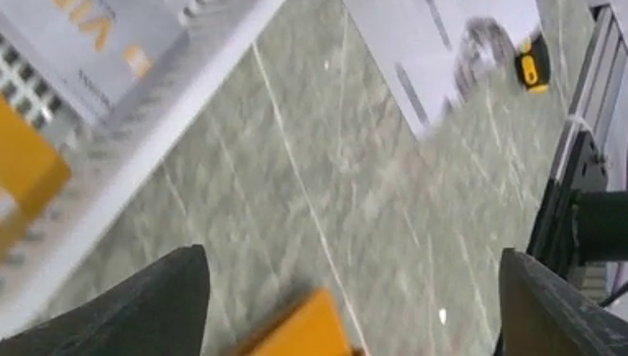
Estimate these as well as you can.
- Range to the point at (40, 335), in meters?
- It's roughly 0.098 meters from the lens.
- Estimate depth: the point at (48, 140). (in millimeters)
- The camera is 252 millimeters from the point at (48, 140).
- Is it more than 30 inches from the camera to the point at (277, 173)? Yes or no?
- No
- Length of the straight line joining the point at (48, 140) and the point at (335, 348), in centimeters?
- Roughly 17.3 centimeters in a straight line.
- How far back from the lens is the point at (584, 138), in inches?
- Around 25.8 inches.
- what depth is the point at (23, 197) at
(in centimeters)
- About 24.2 centimeters.
